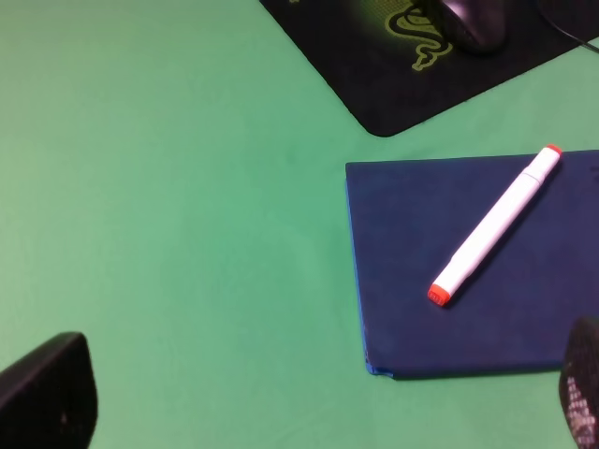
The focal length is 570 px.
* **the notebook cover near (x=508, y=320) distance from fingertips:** 0.271 m
